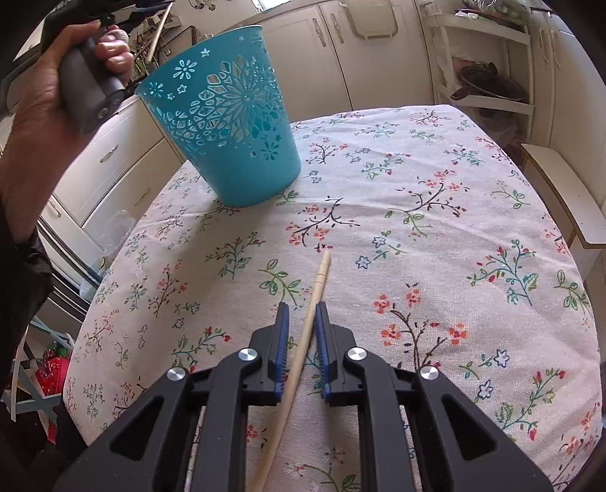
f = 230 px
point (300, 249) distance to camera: 16.5 centimetres.
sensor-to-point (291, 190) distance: 21.5 centimetres.
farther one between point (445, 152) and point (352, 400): Point (445, 152).
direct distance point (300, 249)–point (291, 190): 7.7 centimetres.
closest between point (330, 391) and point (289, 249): Point (330, 391).
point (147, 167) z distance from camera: 105.9 centimetres.
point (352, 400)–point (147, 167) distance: 146.5 centimetres.
